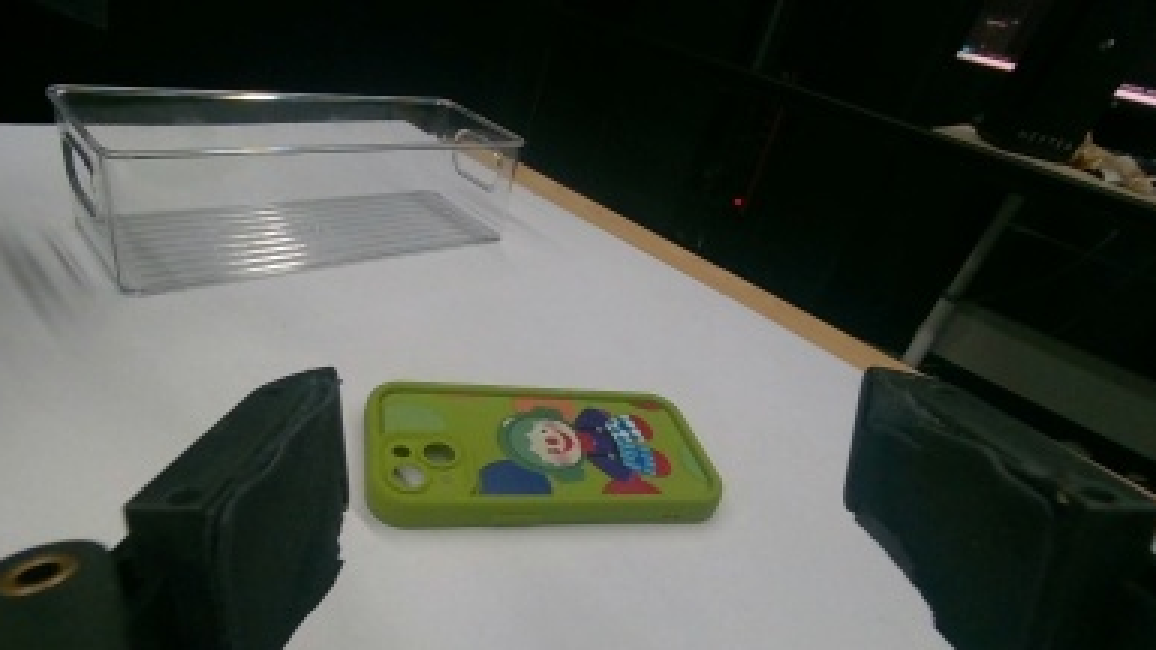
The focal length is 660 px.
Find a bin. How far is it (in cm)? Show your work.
Position in the image: (278, 182)
Opposite edges: (70, 188), (479, 202)
Span in pixels = √((479 - 70)² + (202 - 188)²) = 409 px
Physical span ≈ 23.4 cm
Depth = focal length · physical span / span in pixels = 660 · 23.4 / 409 = 37.8 cm
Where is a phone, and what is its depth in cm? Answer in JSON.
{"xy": [540, 452], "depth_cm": 27.8}
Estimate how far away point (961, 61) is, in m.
1.38
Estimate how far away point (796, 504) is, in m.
0.31
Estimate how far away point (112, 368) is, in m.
0.28
